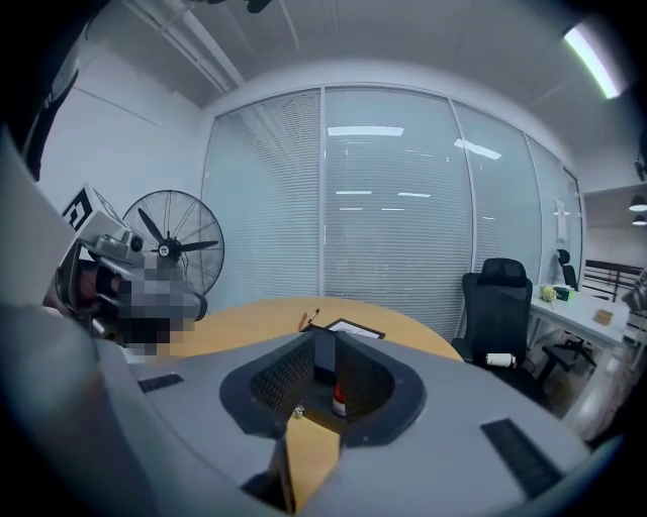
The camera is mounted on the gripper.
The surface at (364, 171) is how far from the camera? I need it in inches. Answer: Relative to the camera, the surface at (364, 171) sits at a depth of 36.2 in.
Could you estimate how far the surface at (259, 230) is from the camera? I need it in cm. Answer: The camera sees the surface at (259, 230) at a depth of 105.1 cm.
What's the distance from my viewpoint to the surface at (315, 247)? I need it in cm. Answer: In this image, the depth of the surface at (315, 247) is roughly 100.8 cm.
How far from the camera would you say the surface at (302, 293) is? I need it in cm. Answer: The surface at (302, 293) is at a depth of 104.6 cm.
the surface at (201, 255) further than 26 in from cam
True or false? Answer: true
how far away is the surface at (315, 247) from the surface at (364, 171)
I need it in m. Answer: The direct distance between the surface at (364, 171) and the surface at (315, 247) works out to 0.612 m.
